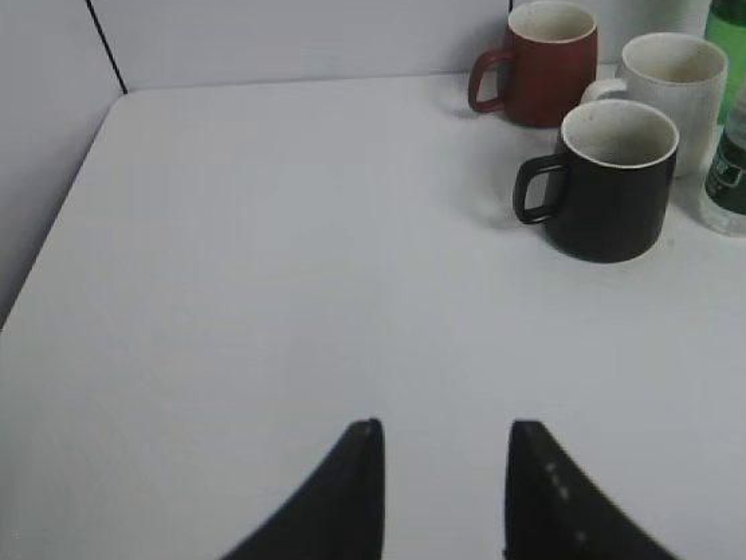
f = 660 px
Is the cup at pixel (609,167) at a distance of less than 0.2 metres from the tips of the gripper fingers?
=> No.
